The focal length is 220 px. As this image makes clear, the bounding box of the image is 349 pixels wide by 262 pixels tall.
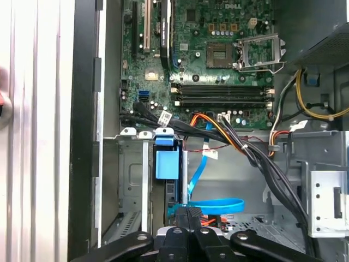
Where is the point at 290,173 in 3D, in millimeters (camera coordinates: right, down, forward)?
(190, 65, 346)

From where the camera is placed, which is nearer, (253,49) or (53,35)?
(253,49)

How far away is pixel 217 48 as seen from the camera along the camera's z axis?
0.35 meters

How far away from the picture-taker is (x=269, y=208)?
0.36m

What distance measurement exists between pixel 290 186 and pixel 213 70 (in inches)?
8.03

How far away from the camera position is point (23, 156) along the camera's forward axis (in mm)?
363

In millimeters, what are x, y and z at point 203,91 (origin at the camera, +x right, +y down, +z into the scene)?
(48, -65, 340)

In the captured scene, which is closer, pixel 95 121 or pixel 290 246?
pixel 95 121

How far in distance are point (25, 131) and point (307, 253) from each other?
0.43 meters

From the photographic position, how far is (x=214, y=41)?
0.35m

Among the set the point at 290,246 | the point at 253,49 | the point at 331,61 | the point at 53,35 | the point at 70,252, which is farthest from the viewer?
the point at 53,35

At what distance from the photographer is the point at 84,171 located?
0.19 metres

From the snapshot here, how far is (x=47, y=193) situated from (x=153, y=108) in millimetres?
230

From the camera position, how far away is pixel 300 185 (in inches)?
13.56

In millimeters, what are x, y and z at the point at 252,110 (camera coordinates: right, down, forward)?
(126, -38, 345)

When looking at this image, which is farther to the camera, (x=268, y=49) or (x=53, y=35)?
(x=53, y=35)

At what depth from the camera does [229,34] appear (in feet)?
1.15

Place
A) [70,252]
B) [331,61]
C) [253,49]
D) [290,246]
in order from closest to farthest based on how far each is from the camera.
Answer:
[70,252], [290,246], [331,61], [253,49]

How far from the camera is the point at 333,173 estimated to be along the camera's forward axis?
0.646 ft

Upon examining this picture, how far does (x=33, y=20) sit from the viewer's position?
37.4 centimetres

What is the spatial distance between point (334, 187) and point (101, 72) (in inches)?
9.35

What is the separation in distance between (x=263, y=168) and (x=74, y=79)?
0.756 feet

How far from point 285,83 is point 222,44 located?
4.83 inches
